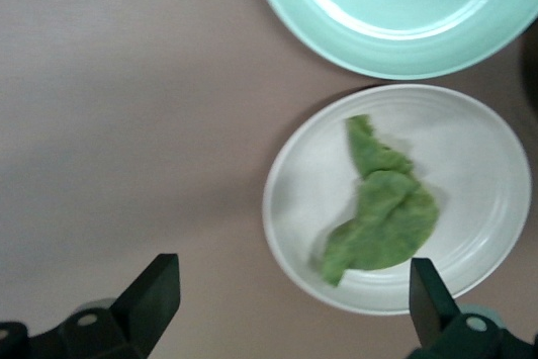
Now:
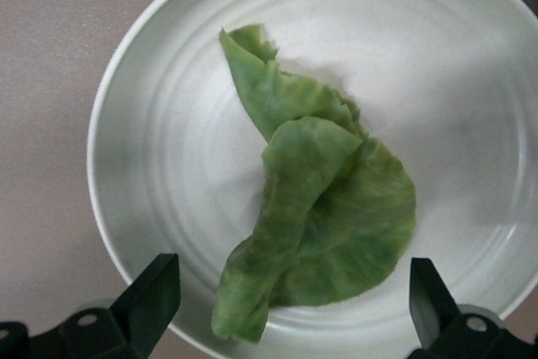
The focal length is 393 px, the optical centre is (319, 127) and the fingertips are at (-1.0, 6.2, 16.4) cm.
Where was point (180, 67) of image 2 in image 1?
[319, 133]
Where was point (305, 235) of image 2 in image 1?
[376, 231]
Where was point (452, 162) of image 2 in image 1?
[459, 197]
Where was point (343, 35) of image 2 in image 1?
[413, 125]
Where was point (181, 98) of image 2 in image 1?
[316, 148]
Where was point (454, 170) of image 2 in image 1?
[459, 202]
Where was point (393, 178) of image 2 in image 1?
[428, 205]
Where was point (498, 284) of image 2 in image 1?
[473, 268]
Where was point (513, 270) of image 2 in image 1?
[482, 261]
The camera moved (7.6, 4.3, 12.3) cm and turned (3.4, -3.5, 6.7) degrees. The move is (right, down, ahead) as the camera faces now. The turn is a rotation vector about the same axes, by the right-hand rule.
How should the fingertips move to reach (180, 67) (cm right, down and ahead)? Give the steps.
Same point in image 1: (319, 133)
Lens distortion: small
Corrected for the turn = (319, 133) rotated by (-3.4, 3.5, -6.7) degrees = (345, 155)
Shift in x = 345 − 180 = 165 px
Pixels from centre = 345 − 319 = 26 px
Depth = (focal length × move right − pixels from centre × move ahead) ÷ shift = (393 × 7.6 − 26 × 12.3) ÷ 165 = (2986.8 − 319.8) ÷ 165 = 2667 ÷ 165 = 16.2 cm
Right of the camera = (x − centre x) × depth ÷ focal length = (180 − 319) × 16.2 ÷ 393 = -5.7 cm
Down from the camera = (y − centre y) × depth ÷ focal length = (67 − 127) × 16.2 ÷ 393 = -2.5 cm
From the fingertips = (right, down, depth) − fingertips = (-5.7, -2.5, 16.2) − (-1.0, 6.2, 16.4) = (-4.7, -8.7, -0.2) cm
Would the fingertips close on that exact spot? no
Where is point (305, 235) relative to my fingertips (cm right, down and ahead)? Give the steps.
Same point in image 1: (376, 231)
Lens distortion: small
Corrected for the turn = (376, 231) rotated by (-3.4, 3.5, -6.7) degrees = (415, 249)
Shift in x = 415 − 305 = 110 px
Pixels from centre = 415 − 319 = 96 px
Depth = (focal length × move right − pixels from centre × move ahead) ÷ shift = (393 × 7.6 − 96 × 12.3) ÷ 110 = (2986.8 − 1180.8) ÷ 110 = 1806 ÷ 110 = 16.4 cm
Right of the camera = (x − centre x) × depth ÷ focal length = (305 − 319) × 16.4 ÷ 393 = -0.6 cm
Down from the camera = (y − centre y) × depth ÷ focal length = (235 − 127) × 16.4 ÷ 393 = 4.5 cm
From the fingertips = (right, down, depth) − fingertips = (-0.6, 4.5, 16.4) − (-1.0, 6.2, 16.4) = (0.4, -1.7, 0.0) cm
Would the fingertips close on that exact spot? maybe
